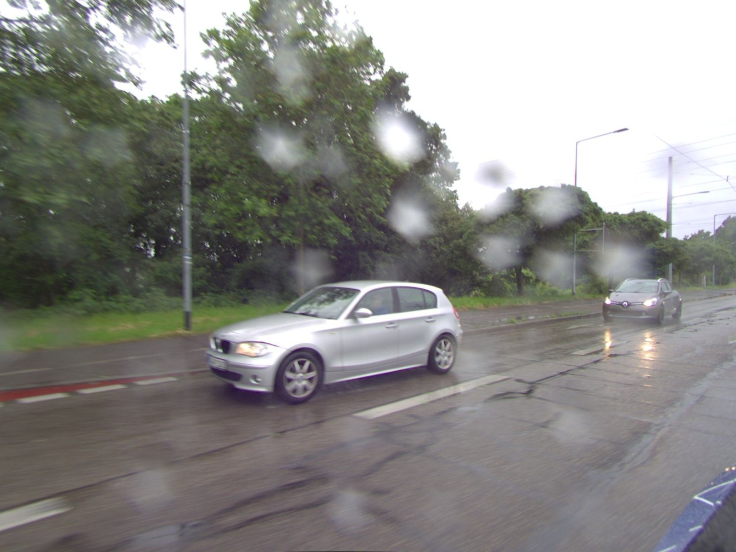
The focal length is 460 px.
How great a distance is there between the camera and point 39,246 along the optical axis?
43.2 feet

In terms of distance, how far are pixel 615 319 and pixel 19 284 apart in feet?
63.8

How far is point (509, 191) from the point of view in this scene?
2263cm

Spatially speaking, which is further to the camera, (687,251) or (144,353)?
(687,251)

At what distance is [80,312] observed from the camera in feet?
36.9

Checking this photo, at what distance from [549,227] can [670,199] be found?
1031 inches

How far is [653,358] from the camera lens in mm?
8546

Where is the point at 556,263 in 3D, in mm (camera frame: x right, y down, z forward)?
(10820, -677, 26967)

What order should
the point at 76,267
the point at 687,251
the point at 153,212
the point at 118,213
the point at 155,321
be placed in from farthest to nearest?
the point at 687,251 > the point at 118,213 > the point at 153,212 > the point at 76,267 > the point at 155,321

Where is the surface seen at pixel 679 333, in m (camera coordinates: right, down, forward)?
(8.01, 1.43, 12.28)

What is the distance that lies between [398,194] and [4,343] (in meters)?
16.8

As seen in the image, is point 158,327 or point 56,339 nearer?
point 56,339

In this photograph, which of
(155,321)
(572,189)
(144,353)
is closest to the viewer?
(144,353)

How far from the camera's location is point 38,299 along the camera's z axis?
1449 cm

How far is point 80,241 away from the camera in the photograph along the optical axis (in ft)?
46.1

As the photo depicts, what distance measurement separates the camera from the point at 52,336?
27.8 feet

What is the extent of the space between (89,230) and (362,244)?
38.0 ft

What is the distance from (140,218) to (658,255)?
123 feet

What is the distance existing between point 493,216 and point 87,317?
17673 millimetres

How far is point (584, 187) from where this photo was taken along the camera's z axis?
2243 cm

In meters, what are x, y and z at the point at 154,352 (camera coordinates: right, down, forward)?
(-3.87, 1.33, 8.07)

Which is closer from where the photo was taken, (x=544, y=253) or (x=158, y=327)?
(x=158, y=327)

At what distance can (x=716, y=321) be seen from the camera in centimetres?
1585
